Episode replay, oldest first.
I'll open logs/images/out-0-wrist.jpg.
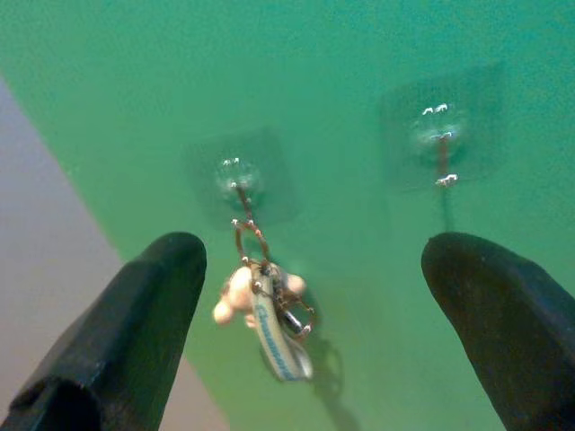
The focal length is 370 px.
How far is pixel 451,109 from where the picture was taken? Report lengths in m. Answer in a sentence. The camera is 0.15 meters from pixel 451,109.
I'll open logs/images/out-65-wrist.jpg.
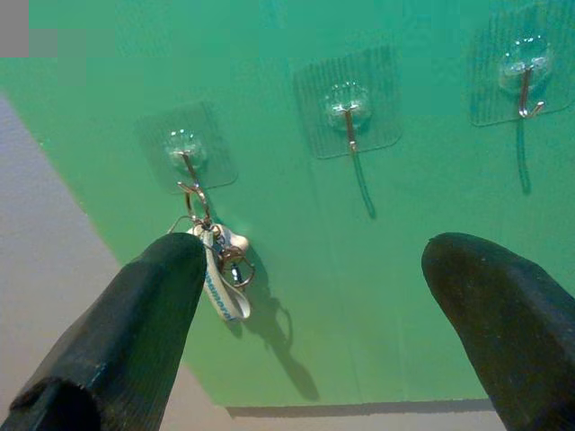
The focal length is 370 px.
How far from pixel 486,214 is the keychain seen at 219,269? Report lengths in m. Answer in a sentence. I'd say 0.16 meters.
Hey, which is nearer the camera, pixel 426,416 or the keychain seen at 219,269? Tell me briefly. The keychain seen at 219,269, I think.
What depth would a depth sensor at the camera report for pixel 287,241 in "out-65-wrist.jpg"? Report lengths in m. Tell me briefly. 0.24 meters or so.
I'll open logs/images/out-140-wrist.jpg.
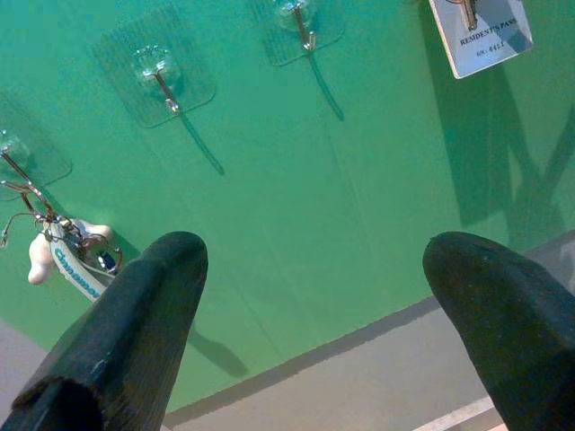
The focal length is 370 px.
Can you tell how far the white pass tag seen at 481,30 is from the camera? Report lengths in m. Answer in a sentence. Its depth is about 0.21 meters.
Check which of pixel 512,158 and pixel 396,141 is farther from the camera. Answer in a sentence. I'd go with pixel 512,158.
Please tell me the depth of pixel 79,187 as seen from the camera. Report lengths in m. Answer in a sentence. The camera is 0.22 meters from pixel 79,187.
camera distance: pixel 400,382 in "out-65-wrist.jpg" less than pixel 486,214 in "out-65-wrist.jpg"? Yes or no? no
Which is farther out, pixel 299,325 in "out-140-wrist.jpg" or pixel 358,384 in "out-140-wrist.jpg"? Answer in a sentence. That's pixel 358,384 in "out-140-wrist.jpg".
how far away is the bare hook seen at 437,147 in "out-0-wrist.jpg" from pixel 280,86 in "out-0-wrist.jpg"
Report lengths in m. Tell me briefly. ~0.07 meters
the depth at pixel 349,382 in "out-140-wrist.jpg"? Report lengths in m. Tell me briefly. Roughly 0.46 meters from the viewpoint.
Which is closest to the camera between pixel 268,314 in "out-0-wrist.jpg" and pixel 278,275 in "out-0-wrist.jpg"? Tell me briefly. Should be pixel 268,314 in "out-0-wrist.jpg".
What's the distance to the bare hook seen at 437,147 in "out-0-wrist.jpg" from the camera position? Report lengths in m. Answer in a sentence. That's 0.16 meters.
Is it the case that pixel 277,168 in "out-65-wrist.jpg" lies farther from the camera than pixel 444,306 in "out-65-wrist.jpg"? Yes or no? yes
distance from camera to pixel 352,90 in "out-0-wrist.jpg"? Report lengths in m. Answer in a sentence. It's about 0.15 meters away.
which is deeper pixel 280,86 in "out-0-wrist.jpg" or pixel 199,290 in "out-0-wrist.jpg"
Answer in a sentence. Pixel 280,86 in "out-0-wrist.jpg" is more distant.
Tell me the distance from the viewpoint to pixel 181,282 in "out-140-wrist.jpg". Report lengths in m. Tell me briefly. Roughly 0.08 meters.
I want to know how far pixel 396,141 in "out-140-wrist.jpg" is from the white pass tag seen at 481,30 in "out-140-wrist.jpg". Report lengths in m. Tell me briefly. Approximately 0.08 meters.
